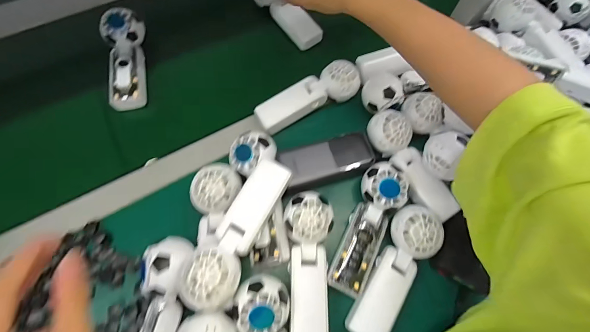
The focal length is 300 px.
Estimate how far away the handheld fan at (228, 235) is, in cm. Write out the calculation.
Edge pixels: (268, 159), (193, 310)
Physical size: about 19.1 cm
Apparent size = sqrt((268 - 193)^2 + (310 - 159)^2) = 169 px
Distance from the camera = focal length * physical size / apparent size = 300 * 19.1 / 169 = 33.9 cm
